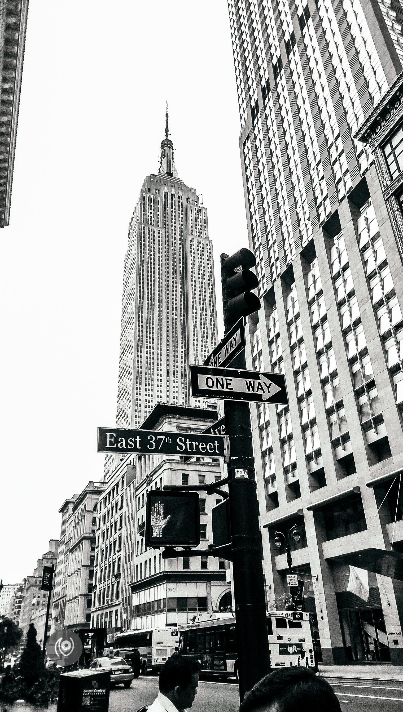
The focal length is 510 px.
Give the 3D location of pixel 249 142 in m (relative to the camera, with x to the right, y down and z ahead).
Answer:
(6.56, -29.33, 69.69)

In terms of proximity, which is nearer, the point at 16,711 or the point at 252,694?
the point at 252,694

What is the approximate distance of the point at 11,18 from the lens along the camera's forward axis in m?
21.7

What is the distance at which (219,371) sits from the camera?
17.2 feet

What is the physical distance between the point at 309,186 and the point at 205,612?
53.1 meters

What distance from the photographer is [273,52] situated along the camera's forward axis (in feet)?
209

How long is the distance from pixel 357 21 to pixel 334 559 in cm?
4518

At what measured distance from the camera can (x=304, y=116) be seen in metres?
53.2

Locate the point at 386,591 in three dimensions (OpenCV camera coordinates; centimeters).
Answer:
(1204, 1537, 3312)

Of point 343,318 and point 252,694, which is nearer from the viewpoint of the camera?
point 252,694

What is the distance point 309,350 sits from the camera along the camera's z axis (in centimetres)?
4612

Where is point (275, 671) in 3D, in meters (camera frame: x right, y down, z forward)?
(0.22, 0.95, 1.54)

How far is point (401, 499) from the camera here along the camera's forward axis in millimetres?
34406

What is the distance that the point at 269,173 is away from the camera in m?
60.9

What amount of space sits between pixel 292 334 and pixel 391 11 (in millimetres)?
29314

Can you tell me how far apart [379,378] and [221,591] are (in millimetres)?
46065

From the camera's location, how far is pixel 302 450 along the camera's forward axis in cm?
4534

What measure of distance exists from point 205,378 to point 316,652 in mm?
32915

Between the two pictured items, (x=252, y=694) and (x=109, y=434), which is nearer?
(x=252, y=694)

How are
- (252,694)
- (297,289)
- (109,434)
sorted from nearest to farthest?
1. (252,694)
2. (109,434)
3. (297,289)

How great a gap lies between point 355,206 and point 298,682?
45.7 meters

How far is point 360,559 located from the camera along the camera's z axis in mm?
31625

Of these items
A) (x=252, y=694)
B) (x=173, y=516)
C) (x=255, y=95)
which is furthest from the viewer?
(x=255, y=95)
